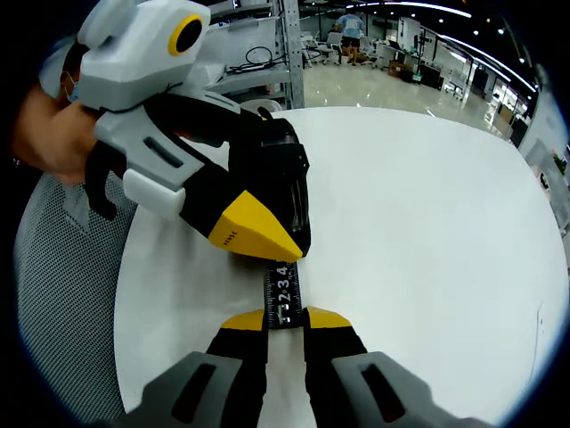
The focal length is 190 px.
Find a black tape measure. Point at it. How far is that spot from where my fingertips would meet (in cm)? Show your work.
Where the fingertips would meet: pixel (292, 307), depth ≈ 12.5 cm
Black tape measure: pixel (283, 308), depth ≈ 10.8 cm
Ahead = object depth - fingertip depth = 10.8 - 12.5 = -1.7 cm
Right of the fingertips ≈ -0.6 cm
Down from the fingertips ≈ -0.8 cm
Straight-line distance = sqrt(ahead^2 + right^2 + down^2) = sqrt((-1.7)^2 + (-0.6)^2 + (-0.8)^2) = 2.0 cm
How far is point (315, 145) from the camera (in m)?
0.218
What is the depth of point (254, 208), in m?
0.090
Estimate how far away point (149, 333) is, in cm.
11.4
